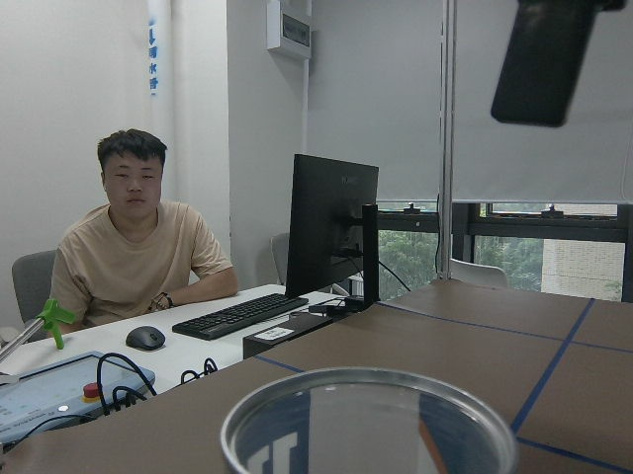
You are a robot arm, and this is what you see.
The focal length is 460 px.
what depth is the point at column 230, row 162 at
237.2 cm

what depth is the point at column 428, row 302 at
109.5 cm

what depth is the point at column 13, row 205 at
215.3 cm

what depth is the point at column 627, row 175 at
203.2 cm

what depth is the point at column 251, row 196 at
249.8 cm

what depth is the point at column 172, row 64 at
244.1 cm

